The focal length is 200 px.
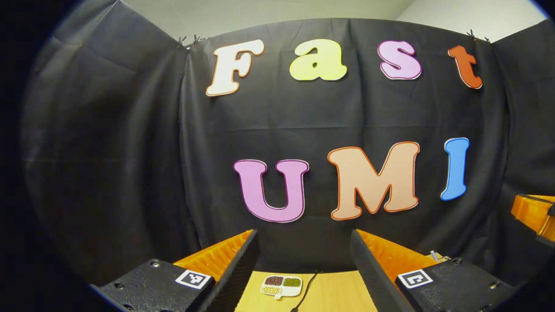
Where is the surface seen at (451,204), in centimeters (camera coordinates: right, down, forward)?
(68.7, 24.6, 52.6)

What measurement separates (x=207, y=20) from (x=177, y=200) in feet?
6.197

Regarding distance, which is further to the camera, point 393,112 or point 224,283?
point 393,112

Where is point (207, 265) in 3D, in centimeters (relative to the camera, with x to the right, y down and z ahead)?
(-4.5, 7.5, 9.5)

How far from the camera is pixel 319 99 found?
69.9cm

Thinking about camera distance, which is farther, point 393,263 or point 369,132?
point 369,132

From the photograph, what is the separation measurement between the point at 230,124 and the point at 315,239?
63.6 centimetres

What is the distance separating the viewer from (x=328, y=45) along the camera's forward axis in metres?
0.691

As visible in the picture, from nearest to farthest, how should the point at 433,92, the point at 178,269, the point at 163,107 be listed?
the point at 178,269 → the point at 433,92 → the point at 163,107

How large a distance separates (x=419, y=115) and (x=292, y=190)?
597mm

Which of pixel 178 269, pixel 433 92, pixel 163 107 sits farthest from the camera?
pixel 163 107

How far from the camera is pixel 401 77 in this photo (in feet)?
2.016

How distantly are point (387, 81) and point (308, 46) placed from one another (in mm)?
377

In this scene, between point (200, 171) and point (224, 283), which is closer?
point (224, 283)

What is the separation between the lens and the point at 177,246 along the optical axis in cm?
69.7

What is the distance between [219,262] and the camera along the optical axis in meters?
0.102

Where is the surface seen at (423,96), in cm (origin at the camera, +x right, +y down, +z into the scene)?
(57.5, -26.6, 57.3)

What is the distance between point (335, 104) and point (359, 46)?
13.00 inches

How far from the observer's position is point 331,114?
27.01 inches

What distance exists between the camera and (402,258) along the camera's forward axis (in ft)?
0.284

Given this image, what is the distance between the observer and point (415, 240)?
588mm

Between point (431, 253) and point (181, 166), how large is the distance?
4.005 feet

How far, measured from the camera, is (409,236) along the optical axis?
0.595 meters
